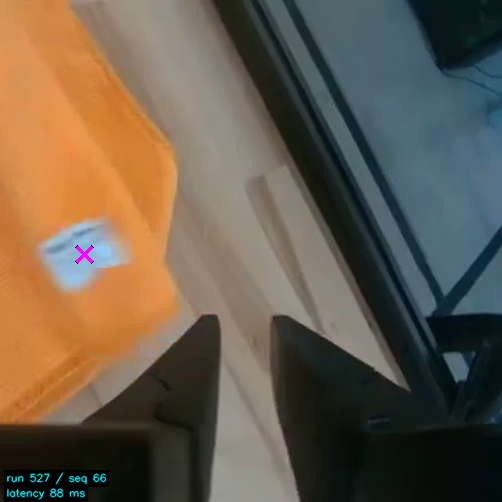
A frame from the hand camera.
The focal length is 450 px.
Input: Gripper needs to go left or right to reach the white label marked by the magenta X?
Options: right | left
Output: left
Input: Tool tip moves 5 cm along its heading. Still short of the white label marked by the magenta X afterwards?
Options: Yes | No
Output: Yes
